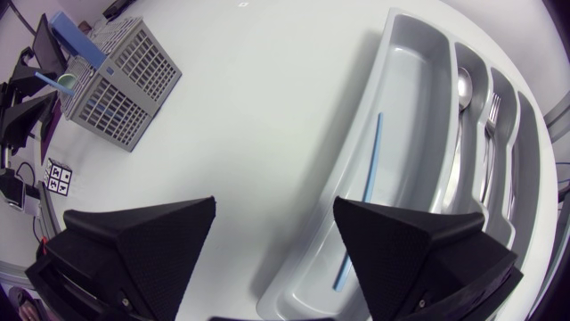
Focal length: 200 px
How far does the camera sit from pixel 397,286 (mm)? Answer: Roughly 47 mm from the viewpoint.
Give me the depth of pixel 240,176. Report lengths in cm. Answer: Maybe 19.8 cm.
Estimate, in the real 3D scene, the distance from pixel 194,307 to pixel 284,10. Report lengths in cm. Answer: Best guess: 44.1 cm.
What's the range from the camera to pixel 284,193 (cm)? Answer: 18.5 cm.
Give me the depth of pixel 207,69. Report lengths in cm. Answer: That's 26.3 cm.
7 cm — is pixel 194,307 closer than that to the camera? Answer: Nope.
